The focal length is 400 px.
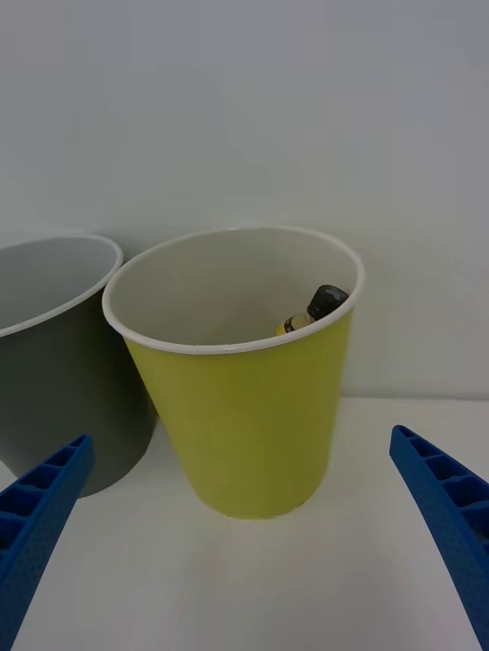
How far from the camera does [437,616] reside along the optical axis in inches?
12.10

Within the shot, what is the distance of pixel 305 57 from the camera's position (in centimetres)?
32.5

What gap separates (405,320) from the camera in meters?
0.444

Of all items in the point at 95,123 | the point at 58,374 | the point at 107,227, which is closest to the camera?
the point at 58,374

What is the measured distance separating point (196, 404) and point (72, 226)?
272mm

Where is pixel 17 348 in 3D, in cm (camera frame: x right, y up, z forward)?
(-16.6, -1.5, 29.7)

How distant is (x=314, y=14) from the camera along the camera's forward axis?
0.311 meters

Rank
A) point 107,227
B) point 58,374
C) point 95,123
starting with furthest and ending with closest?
point 107,227 → point 95,123 → point 58,374

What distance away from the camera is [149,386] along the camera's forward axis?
12.26 inches

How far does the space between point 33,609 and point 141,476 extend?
147 millimetres

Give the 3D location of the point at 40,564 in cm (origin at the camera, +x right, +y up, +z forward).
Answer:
(-4.9, -5.8, 9.7)

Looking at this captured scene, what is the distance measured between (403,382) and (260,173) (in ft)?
1.007

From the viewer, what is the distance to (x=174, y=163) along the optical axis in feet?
1.256

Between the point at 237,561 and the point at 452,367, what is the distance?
1.064 feet

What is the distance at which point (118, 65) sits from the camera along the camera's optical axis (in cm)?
34.9

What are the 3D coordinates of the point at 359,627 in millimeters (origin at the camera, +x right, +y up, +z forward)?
(92, -232, 307)

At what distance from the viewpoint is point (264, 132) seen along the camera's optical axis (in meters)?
0.358

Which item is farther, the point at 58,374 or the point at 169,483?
the point at 169,483

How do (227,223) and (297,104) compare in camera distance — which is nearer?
(297,104)

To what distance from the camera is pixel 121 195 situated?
0.408m

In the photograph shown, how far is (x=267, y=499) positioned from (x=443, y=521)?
0.288 m

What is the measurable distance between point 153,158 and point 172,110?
0.047 meters
